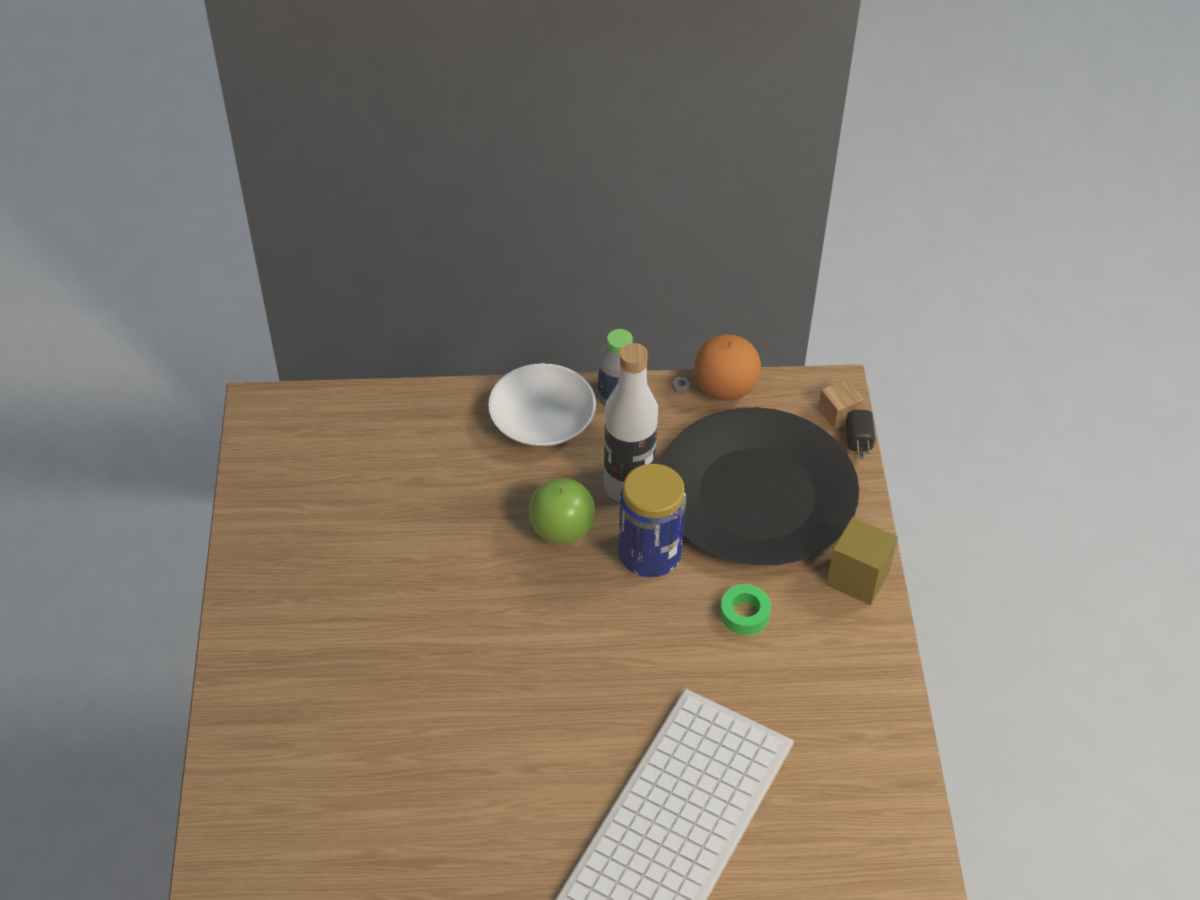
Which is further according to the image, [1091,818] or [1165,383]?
[1165,383]

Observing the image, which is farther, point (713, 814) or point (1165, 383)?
point (1165, 383)

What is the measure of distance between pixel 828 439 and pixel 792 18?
1.806ft

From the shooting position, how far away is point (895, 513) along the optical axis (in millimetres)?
2963

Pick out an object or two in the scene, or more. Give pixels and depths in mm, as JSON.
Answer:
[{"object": "block", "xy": [861, 560], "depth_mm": 1927}, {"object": "plug", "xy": [860, 431], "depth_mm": 2094}]

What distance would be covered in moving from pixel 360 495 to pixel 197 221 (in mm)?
1502

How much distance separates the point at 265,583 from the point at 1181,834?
1.45 m

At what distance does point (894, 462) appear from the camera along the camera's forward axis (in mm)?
3033

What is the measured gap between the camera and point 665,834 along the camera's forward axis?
5.823 feet

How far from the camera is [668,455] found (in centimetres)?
208.2

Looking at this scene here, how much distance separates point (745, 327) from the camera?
2.67 meters

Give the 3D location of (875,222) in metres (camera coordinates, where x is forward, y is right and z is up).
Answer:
(3.413, 0.539, 0.445)

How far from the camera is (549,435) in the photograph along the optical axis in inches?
83.53

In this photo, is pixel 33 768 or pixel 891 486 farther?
pixel 891 486

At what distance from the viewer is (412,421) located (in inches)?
84.18

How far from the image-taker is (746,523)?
2041 millimetres

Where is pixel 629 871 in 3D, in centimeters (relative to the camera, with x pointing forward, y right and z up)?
(174.9, 3.0, -42.2)

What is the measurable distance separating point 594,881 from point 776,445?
0.61 meters
